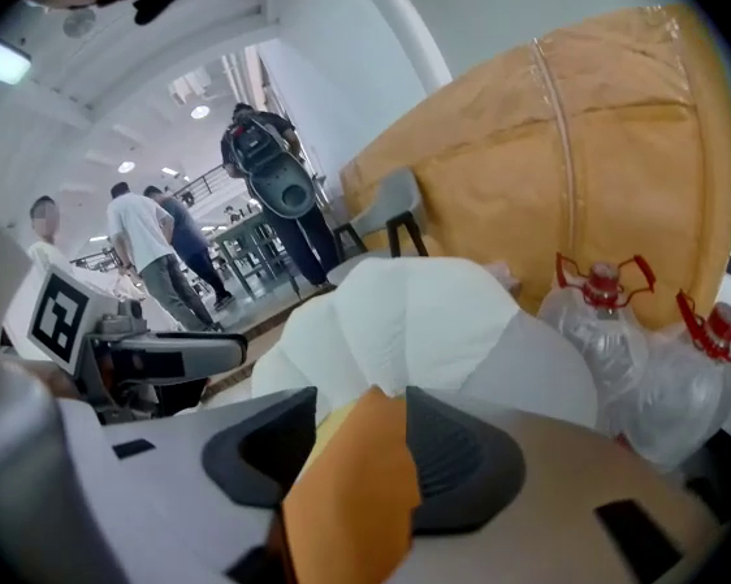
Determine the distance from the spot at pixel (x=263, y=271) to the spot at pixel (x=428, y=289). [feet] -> 7.6ft
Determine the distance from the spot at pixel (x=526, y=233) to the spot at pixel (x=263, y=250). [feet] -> 7.7ft
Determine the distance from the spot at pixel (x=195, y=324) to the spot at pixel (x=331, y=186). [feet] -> 6.0ft
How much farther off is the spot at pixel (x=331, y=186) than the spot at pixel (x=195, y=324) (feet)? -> 2.0ft
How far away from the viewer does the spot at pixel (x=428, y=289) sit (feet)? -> 1.3ft
